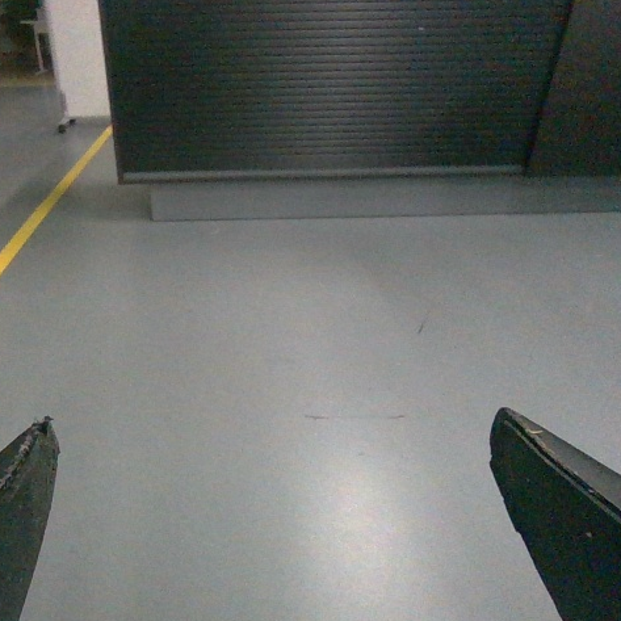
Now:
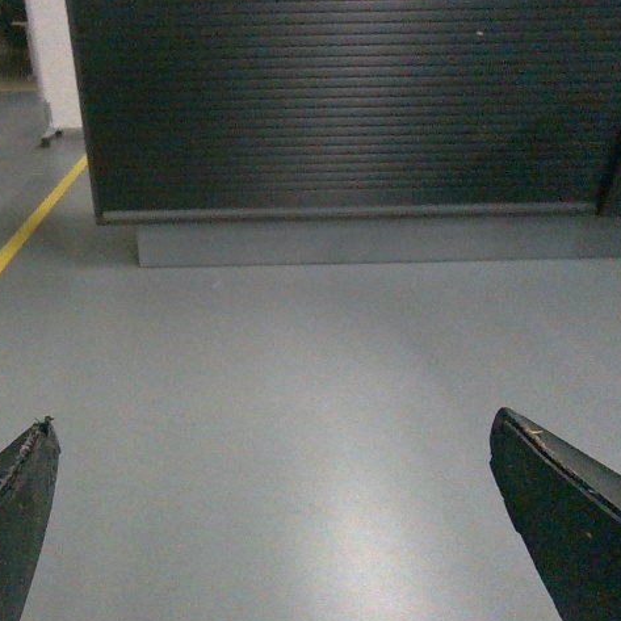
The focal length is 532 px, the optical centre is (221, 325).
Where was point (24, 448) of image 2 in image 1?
on the gripper
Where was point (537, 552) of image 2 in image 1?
on the gripper
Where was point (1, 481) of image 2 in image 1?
on the gripper
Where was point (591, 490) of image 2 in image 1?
on the gripper
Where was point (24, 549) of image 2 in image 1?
on the gripper
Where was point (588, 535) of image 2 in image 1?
on the gripper
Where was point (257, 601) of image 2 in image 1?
[248, 469]
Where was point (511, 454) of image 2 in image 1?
on the gripper
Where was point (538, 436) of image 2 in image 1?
on the gripper
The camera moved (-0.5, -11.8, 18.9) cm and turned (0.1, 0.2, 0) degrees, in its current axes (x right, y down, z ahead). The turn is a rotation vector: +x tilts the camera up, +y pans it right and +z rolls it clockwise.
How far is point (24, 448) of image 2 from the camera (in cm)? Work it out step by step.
Same point in image 1: it moves with the camera, so can't triangulate
Estimated depth ≈ 8.8 cm
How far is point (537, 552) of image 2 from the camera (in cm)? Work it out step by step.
Same point in image 1: it moves with the camera, so can't triangulate
Estimated depth ≈ 8.6 cm
